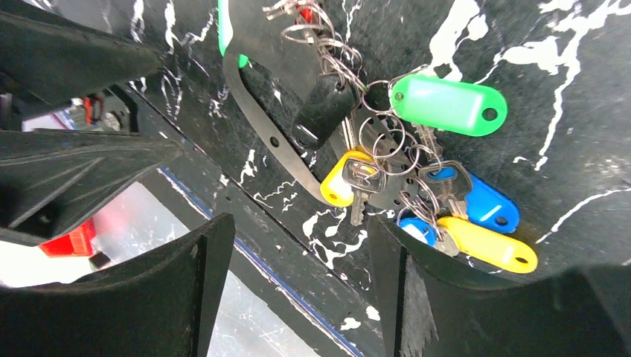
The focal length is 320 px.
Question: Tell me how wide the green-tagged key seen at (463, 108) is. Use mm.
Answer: Approximately 20 millimeters.

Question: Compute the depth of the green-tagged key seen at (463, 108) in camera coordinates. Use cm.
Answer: Its depth is about 13.8 centimeters.

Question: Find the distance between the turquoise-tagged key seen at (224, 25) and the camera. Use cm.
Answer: Approximately 19.1 centimeters.

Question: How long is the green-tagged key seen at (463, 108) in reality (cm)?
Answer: I make the green-tagged key seen at (463, 108) about 4.9 centimeters.

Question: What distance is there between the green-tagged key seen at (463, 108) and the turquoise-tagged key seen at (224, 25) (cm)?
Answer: Roughly 14.3 centimeters in a straight line.

